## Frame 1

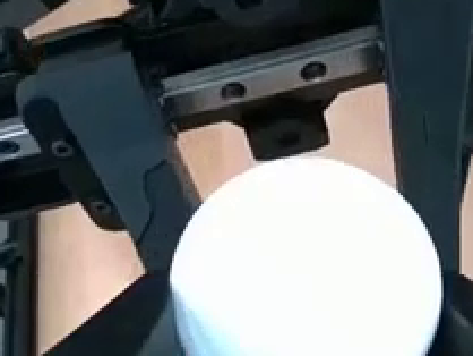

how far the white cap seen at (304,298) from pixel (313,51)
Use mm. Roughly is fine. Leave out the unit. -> 92
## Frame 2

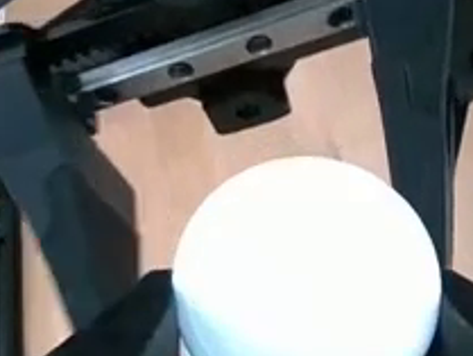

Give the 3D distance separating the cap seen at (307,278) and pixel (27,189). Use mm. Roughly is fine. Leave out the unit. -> 84
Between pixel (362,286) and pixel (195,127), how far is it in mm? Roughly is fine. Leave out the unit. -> 513
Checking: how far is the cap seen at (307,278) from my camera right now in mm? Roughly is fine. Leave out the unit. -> 84
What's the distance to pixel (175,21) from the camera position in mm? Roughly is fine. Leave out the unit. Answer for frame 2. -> 176
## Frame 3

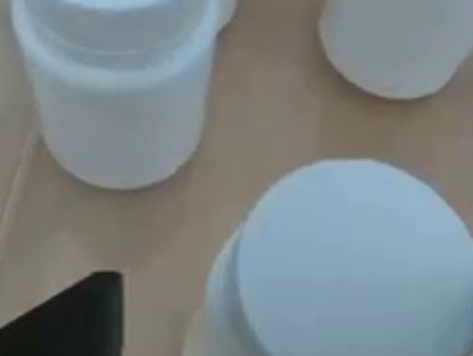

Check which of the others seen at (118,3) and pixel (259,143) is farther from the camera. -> pixel (259,143)
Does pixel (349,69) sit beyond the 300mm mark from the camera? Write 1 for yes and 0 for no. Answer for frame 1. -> 0
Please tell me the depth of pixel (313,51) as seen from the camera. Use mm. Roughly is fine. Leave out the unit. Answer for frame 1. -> 172
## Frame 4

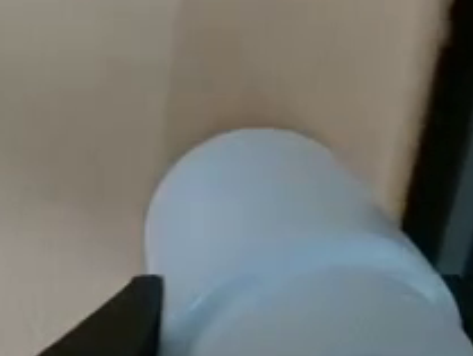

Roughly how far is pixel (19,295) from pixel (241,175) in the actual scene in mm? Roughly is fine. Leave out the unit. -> 47
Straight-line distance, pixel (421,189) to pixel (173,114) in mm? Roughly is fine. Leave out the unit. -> 48
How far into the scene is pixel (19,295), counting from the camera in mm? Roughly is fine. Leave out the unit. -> 124
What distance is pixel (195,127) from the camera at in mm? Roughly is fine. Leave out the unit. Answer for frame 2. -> 592
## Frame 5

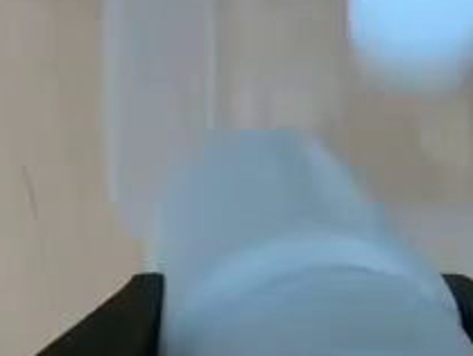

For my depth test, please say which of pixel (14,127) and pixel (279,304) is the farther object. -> pixel (14,127)
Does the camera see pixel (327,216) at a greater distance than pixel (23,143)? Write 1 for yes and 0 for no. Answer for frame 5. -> 0
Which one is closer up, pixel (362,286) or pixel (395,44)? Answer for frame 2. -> pixel (362,286)
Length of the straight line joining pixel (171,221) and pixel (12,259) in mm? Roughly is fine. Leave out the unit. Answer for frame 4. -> 32
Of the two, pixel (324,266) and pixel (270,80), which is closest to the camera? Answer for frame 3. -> pixel (324,266)
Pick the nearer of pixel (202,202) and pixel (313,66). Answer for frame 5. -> pixel (202,202)
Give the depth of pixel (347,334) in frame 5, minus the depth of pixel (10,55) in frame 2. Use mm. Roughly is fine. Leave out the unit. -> -96
